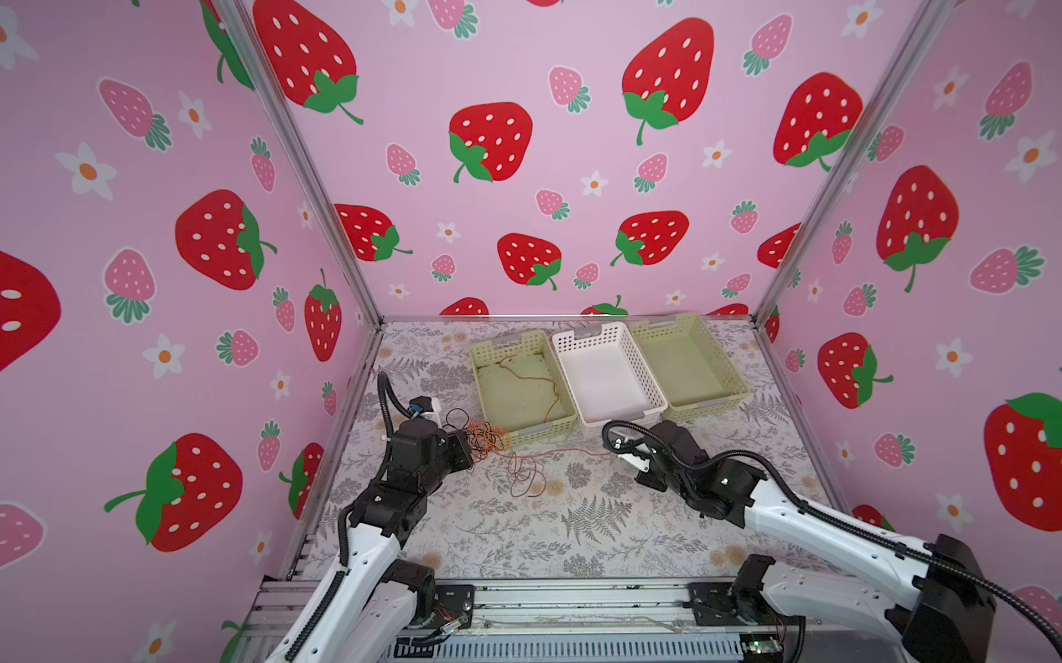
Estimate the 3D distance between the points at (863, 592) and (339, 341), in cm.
116.2
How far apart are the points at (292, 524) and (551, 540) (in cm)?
56.7
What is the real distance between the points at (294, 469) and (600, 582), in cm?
68.8
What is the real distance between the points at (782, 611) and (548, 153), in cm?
96.4
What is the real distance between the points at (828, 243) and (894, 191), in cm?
18.9
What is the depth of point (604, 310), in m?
1.257
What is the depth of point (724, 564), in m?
0.804
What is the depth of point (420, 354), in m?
1.150
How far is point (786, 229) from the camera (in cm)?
104.6
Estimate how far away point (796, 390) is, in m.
1.121
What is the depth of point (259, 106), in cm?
78.1
